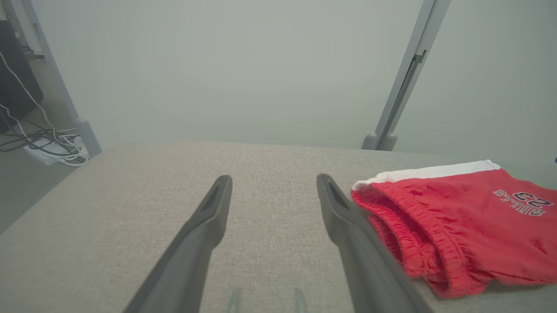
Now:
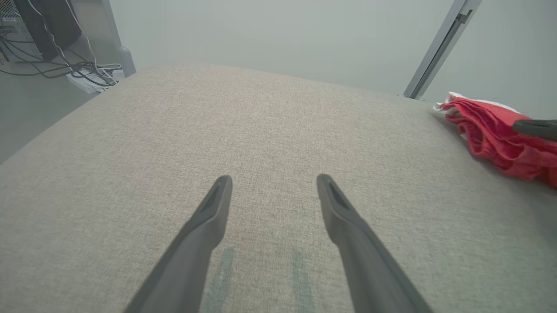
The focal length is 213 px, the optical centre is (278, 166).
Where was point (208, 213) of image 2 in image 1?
on the gripper
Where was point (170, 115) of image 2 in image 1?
[108, 246]
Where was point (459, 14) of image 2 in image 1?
[415, 55]
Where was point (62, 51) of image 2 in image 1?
[19, 122]
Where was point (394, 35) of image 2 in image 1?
[357, 82]
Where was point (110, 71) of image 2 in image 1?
[72, 138]
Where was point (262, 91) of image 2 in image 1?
hidden
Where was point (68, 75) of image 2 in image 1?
[26, 147]
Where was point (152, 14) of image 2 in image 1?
[108, 84]
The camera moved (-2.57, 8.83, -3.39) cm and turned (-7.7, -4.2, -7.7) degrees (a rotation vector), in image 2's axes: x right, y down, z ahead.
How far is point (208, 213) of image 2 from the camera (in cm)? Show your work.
Match in image 1: it moves with the camera, so can't triangulate
Depth by eye: about 8.1 cm
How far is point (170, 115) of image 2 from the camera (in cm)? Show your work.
Match in image 1: (108, 246)
Lens distortion: small
With the camera's turn undone = (108, 246) rotated by (7.7, 4.2, 7.7) degrees = (131, 191)
Parallax in y = 191 - 115 = 76 px
Pixels from centre = 191 - 166 = 25 px
Depth = (focal length * move down - pixels from centre * move ahead) / parallax = (213 * 8.83 - 25 * (-3.39)) / 76 = (1880.79 - (-84.75)) / 76 = 1965.54 / 76 = 25.9 cm
